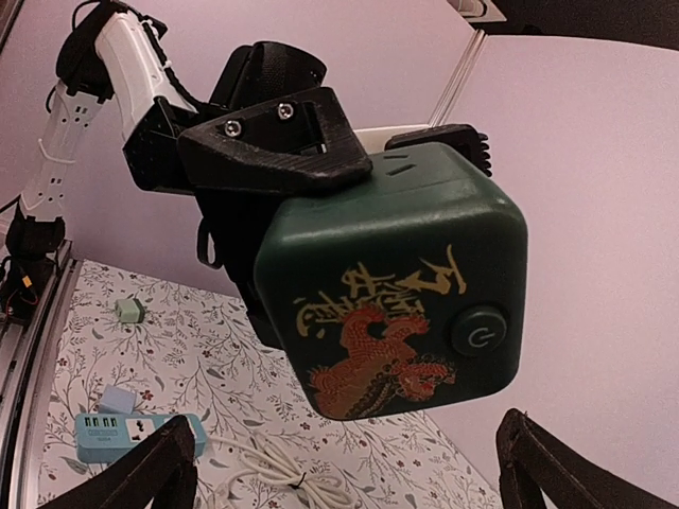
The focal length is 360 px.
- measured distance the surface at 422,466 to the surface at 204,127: 634 millimeters
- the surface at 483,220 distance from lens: 63 millimeters
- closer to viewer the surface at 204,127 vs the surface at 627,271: the surface at 204,127
